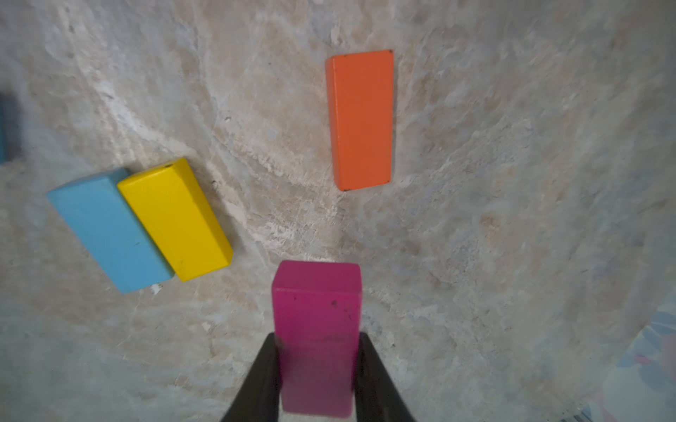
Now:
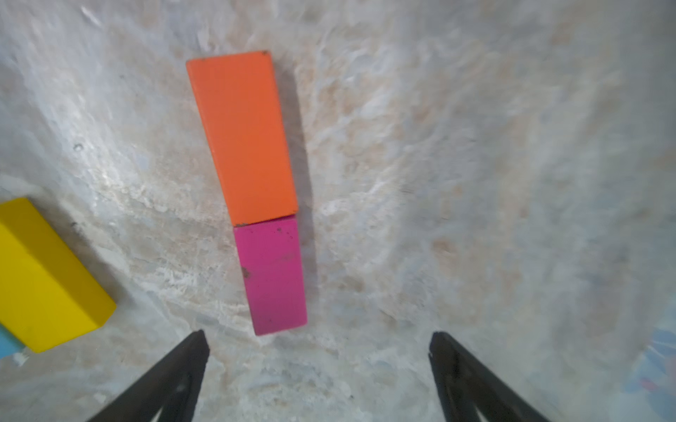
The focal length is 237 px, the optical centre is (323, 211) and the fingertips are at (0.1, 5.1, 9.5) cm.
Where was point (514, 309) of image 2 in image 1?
[538, 281]
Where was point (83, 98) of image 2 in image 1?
[239, 80]
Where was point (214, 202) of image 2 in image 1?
[319, 171]
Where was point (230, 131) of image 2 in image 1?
[352, 113]
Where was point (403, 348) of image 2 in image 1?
[442, 307]
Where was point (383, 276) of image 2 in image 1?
[437, 243]
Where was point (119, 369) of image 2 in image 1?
[224, 303]
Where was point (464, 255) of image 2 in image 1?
[505, 230]
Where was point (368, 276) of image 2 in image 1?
[425, 242]
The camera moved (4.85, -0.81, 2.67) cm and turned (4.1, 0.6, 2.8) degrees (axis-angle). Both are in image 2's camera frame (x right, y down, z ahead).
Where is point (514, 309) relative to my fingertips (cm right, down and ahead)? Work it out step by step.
In image 1: (538, 281)
Lens distortion: small
Without the rotation = (538, 281) rotated by (-4.1, -0.6, -2.8) degrees = (542, 288)
Disparity in x = 542 - 514 = 28 px
Pixels from centre = 542 - 323 = 219 px
Depth = (focal length · move right - pixels from centre · move ahead) / disparity = (237 · 4.85 - 219 · 2.67) / 28 = (1149.45 - 584.73) / 28 = 564.72 / 28 = 20.2 cm
Right of the camera ≈ 16.4 cm
Down from the camera ≈ 7.9 cm
From the fingertips = (right, down, depth) - fingertips = (16.4, 7.9, 20.2) - (0.1, 5.1, 9.5) = (16.3, 2.8, 10.7) cm
Would closing now pinch that exact spot? no
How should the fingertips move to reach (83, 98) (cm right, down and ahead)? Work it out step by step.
In image 1: (239, 80)
Lens distortion: small
Without the rotation = (239, 80) rotated by (-4.1, -0.6, -2.8) degrees = (233, 105)
Disparity in x = 233 - 83 = 150 px
Pixels from centre = 233 - 323 = -90 px
Depth = (focal length · move right - pixels from centre · move ahead) / disparity = (237 · 4.85 - (-90) · 2.67) / 150 = (1149.45 - (-240.3)) / 150 = 1389.75 / 150 = 9.3 cm
Right of the camera ≈ -9.4 cm
Down from the camera ≈ -4.1 cm
From the fingertips = (right, down, depth) - fingertips = (-9.4, -4.1, 9.3) - (0.1, 5.1, 9.5) = (-9.5, -9.2, -0.2) cm
Would closing now pinch that exact spot? no
